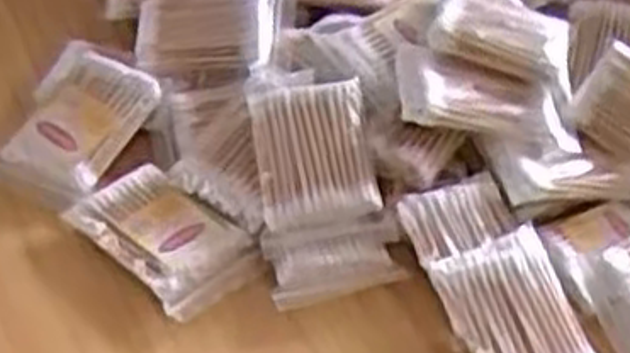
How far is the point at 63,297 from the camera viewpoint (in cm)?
59.4

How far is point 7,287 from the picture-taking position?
604 mm

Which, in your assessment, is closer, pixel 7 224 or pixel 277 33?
pixel 7 224

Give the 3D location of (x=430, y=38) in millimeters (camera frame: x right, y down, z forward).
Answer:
(62, -75, 642)

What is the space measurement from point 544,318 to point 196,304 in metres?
0.167

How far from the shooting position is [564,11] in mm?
707

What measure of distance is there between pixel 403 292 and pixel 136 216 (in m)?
0.140

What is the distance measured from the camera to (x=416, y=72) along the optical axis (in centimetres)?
64.2

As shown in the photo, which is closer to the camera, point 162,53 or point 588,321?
point 588,321

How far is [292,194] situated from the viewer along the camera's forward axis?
2.012 feet

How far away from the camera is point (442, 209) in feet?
2.001

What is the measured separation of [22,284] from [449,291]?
0.699ft

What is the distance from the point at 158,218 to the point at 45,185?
0.065m

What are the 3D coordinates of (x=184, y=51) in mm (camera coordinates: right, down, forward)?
(-75, -72, 687)

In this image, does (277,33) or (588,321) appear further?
(277,33)

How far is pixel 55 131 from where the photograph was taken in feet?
2.077

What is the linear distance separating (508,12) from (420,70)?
0.070m

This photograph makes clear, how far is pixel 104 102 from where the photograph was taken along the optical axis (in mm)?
651

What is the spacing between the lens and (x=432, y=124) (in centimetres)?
62.0

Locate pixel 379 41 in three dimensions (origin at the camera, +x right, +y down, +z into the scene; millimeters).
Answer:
(35, -74, 653)

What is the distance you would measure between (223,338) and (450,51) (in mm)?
198
